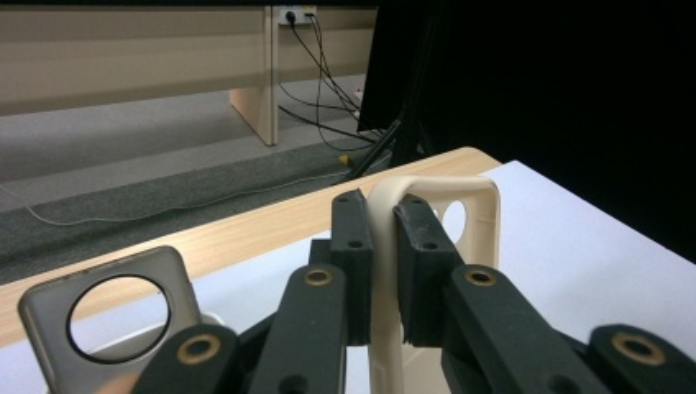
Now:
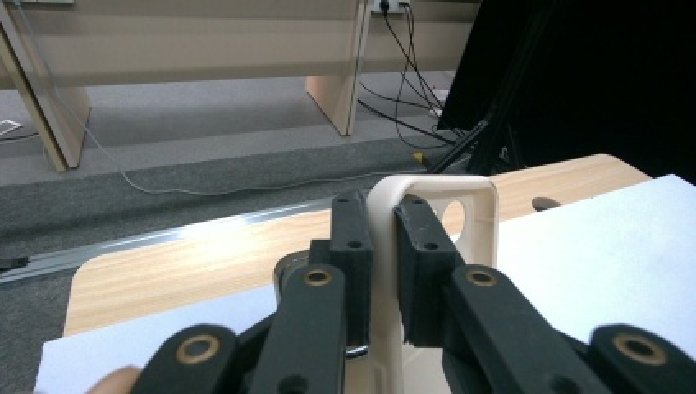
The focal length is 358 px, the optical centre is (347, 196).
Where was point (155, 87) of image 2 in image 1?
[64, 113]
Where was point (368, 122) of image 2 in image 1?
[294, 129]
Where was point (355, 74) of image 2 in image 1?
[272, 85]
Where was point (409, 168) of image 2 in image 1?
[335, 171]
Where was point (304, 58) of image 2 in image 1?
[217, 73]
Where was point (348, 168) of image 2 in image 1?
[275, 177]
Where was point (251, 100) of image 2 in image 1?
[173, 118]
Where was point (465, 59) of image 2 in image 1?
[372, 64]
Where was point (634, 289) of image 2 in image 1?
hidden
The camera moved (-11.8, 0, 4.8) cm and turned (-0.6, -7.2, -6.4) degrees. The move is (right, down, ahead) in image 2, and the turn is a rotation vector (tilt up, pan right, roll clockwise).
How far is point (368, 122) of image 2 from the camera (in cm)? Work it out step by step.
In image 1: (294, 129)
Lens distortion: small
Without the rotation = (294, 129) rotated by (0.6, 7.2, 6.4) degrees = (347, 123)
Parallax in x = 347 − 368 = -21 px
Pixels from centre = 347 − 347 = 0 px
Depth = (focal length × move right − pixels from centre × move ahead) ÷ parallax = (358 × (-11.8) − 0 × 4.8) ÷ (-21) = (-4224.4 − 0) ÷ (-21) = -4224.4 ÷ (-21) = 201.2 cm
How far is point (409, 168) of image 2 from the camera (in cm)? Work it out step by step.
In image 1: (335, 171)
Lens distortion: small
Without the rotation = (335, 171) rotated by (0.6, 7.2, 6.4) degrees = (383, 168)
Parallax in x = 383 − 409 = -26 px
Pixels from centre = 383 − 347 = 36 px
Depth = (focal length × move right − pixels from centre × move ahead) ÷ parallax = (358 × (-11.8) − 36 × 4.8) ÷ (-26) = (-4224.4 − 172.8) ÷ (-26) = -4397.2 ÷ (-26) = 169.1 cm
